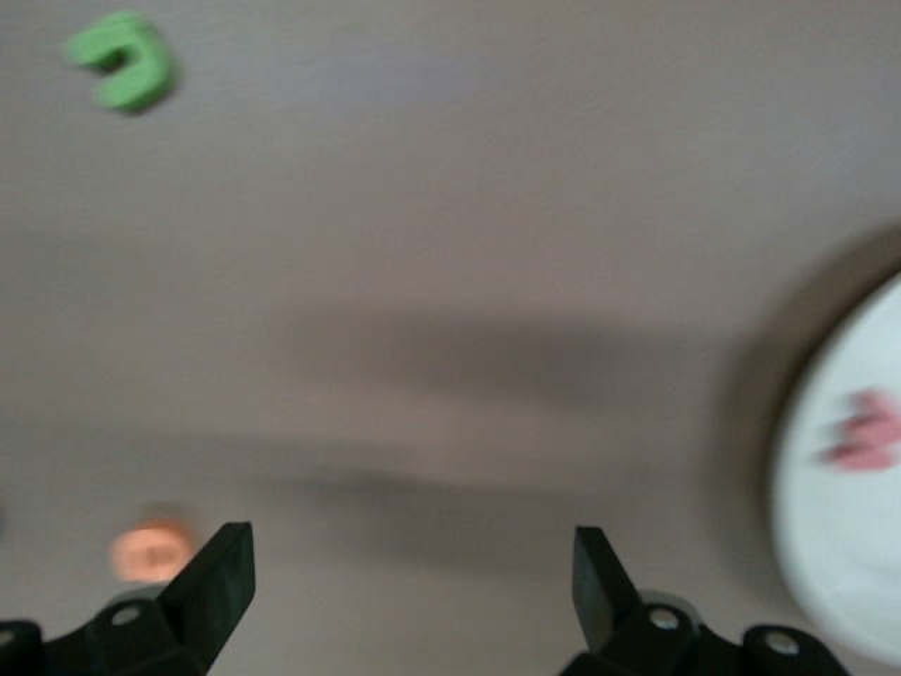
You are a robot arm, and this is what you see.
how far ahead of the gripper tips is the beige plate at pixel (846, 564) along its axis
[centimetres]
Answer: 7.3
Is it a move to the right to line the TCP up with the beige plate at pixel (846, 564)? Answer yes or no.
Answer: Yes.
